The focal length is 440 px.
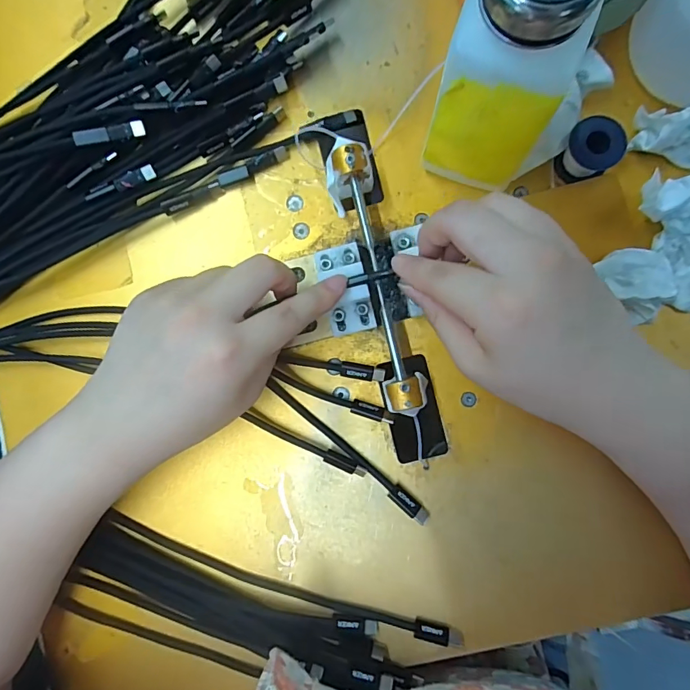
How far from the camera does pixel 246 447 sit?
26.8 centimetres

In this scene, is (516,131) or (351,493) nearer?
(516,131)

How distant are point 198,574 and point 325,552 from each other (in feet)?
0.26

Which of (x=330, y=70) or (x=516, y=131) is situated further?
(x=330, y=70)

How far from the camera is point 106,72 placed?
271 millimetres

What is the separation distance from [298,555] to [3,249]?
10.24 inches

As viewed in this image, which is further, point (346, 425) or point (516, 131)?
point (346, 425)

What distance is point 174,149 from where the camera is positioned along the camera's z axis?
26.7 cm

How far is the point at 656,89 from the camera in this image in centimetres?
24.8

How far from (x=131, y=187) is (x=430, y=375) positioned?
0.691 ft

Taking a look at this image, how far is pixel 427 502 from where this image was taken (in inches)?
10.22

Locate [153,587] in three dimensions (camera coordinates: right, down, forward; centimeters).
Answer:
(-11.7, 14.8, 27.1)

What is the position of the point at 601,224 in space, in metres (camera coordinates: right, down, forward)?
(0.143, -0.067, 0.248)

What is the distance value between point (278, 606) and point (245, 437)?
100 millimetres

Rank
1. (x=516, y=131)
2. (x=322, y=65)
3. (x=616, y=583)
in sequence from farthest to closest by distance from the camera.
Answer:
(x=322, y=65) > (x=616, y=583) > (x=516, y=131)

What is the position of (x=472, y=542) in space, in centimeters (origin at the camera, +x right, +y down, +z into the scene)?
(7.4, 11.5, 25.8)

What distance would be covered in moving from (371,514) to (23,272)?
264mm

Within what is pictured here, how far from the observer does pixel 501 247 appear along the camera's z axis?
0.586 ft

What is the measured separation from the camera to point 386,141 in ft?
0.89

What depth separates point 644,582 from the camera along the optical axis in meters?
0.24

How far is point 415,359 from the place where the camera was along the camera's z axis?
0.869 ft

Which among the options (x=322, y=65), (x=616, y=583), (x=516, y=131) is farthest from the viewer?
(x=322, y=65)

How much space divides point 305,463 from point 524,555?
13.6cm
